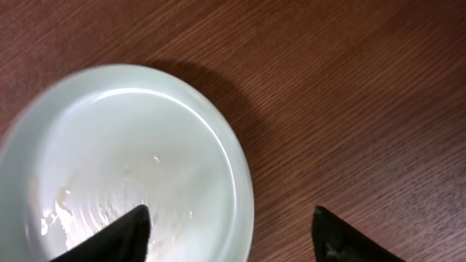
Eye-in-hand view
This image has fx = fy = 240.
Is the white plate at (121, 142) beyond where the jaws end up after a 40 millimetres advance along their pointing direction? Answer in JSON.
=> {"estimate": true}
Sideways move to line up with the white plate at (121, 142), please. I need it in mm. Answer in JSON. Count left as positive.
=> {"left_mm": 82}
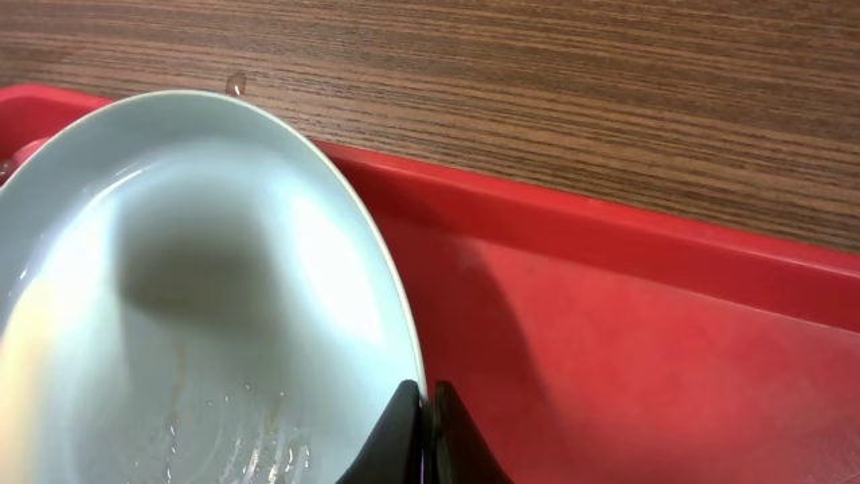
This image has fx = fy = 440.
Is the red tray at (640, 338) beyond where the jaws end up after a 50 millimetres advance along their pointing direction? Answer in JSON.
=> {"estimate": false}
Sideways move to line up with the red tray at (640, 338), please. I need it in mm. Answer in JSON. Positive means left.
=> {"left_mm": -57}
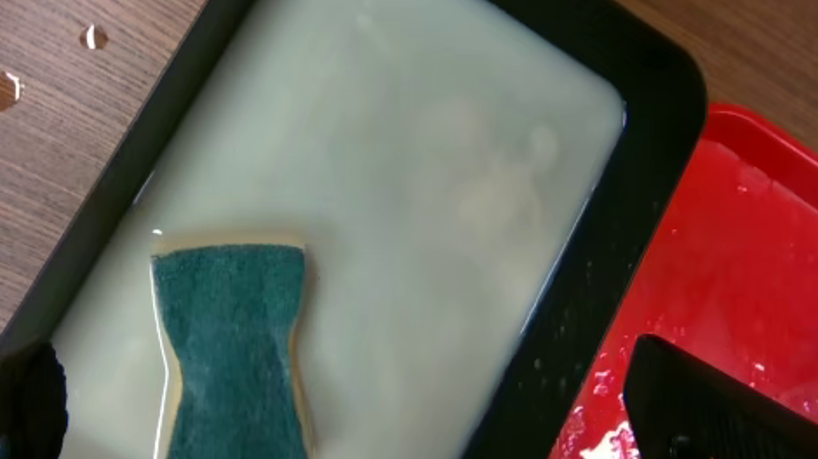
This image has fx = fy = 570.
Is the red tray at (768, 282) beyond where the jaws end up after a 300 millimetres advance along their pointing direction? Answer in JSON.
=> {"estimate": false}
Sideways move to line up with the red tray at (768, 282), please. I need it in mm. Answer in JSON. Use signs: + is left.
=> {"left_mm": -205}
